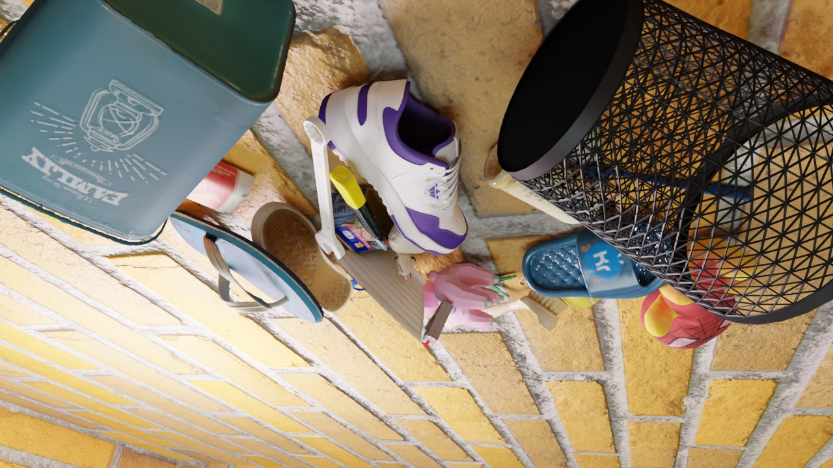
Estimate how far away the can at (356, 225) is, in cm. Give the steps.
Edge pixels: (333, 192), (379, 250)
Actual size parallel to the image plane ≈ 9.7 cm
Size in the image = √((379 − 333)² + (250 − 192)²) = 74 px
Focal length ≈ 600 px
Depth = focal length × actual size ÷ size in the image = 600 × 9.7 ÷ 74 = 78.6 cm
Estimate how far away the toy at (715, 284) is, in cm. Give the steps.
Edge pixels: (734, 242), (664, 343)
Actual size parallel to the image plane ≈ 16.7 cm
Size in the image = √((734 − 664)² + (343 − 242)²) = 123 px
Depth = focal length × actual size ÷ size in the image = 600 × 16.7 ÷ 123 = 81.5 cm
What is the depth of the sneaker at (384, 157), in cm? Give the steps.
Edge pixels: (405, 80), (405, 240)
Actual size parallel to the image plane ≈ 17.3 cm
Size in the image = 240 − 80 = 160 px
Depth = focal length × actual size ÷ size in the image = 600 × 17.3 ÷ 160 = 64.9 cm
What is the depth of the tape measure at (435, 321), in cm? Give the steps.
Edge pixels: (447, 301), (424, 346)
Actual size parallel to the image plane ≈ 7.3 cm
Size in the image = √((447 − 424)² + (346 − 301)²) = 51 px
Depth = focal length × actual size ÷ size in the image = 600 × 7.3 ÷ 51 = 85.9 cm
